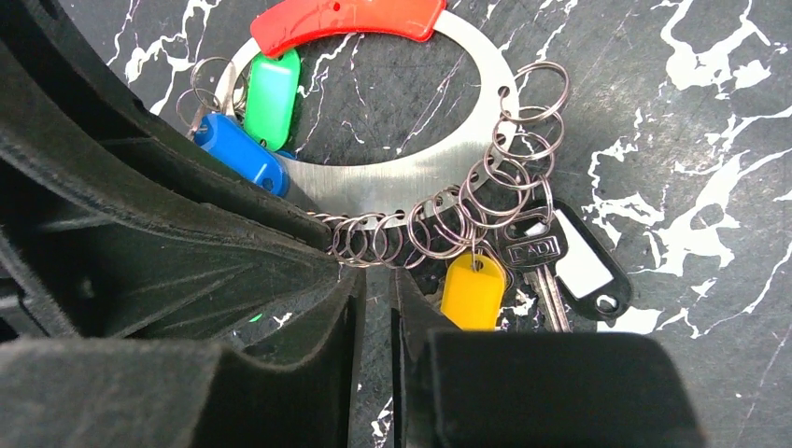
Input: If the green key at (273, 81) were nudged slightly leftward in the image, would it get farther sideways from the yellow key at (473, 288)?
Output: yes
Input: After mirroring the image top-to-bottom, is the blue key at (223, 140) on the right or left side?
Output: left
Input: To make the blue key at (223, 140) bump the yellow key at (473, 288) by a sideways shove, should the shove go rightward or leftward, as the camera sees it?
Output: rightward
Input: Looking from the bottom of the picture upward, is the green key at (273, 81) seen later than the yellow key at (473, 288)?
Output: yes
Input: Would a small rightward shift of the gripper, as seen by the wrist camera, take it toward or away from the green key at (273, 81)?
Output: away from
